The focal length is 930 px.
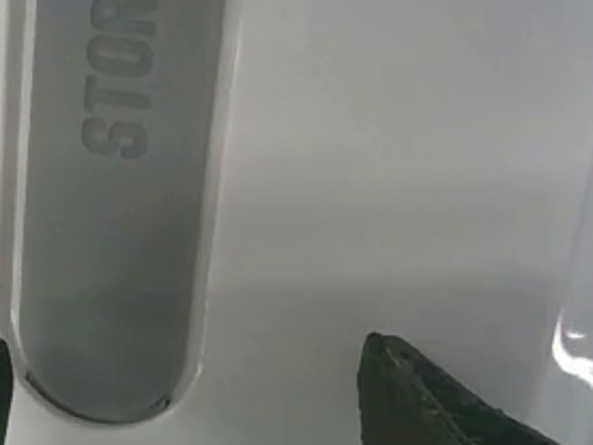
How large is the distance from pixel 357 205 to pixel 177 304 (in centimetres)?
3.6

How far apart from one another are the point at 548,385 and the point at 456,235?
2.8 cm

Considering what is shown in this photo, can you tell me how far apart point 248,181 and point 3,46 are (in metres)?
0.048

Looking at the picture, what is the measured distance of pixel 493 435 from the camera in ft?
0.326

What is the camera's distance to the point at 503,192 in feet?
0.469

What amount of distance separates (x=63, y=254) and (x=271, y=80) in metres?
0.048

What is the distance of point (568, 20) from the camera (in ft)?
0.447

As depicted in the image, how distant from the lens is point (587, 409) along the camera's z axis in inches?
5.88

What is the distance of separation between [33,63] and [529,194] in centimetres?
8.3

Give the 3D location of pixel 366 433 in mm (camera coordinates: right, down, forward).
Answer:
(10, 32, 141)

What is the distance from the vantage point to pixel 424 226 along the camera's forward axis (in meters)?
0.146

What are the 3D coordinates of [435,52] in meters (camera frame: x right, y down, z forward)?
(0.020, -0.025, 0.140)

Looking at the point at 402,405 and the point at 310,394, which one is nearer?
the point at 402,405

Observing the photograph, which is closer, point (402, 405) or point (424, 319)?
point (402, 405)

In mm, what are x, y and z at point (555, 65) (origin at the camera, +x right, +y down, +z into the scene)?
(37, -23, 138)

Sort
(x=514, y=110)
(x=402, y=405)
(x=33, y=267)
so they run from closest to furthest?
(x=402, y=405), (x=514, y=110), (x=33, y=267)

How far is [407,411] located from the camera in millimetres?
113

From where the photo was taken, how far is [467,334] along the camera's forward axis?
0.489 feet

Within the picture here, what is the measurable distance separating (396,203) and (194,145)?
0.034 metres

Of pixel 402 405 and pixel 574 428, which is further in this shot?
pixel 574 428

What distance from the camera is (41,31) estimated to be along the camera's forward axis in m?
0.153

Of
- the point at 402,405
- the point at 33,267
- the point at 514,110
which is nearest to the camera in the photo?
the point at 402,405

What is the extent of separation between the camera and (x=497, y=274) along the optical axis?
146 mm
